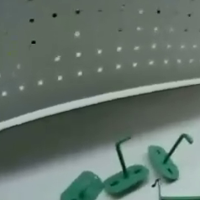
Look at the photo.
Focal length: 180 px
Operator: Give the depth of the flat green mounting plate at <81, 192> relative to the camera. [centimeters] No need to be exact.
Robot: Approximately 14 centimeters.
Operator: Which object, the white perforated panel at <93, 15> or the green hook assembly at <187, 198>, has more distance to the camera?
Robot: The white perforated panel.
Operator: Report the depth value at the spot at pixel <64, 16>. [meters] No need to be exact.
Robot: Approximately 0.18 meters.
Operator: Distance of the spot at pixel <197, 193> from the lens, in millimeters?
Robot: Approximately 133 millimeters.
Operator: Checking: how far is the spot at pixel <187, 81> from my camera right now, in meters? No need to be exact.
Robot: Approximately 0.29 meters.
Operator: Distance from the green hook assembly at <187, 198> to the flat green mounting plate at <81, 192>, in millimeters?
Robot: Approximately 97 millimeters.
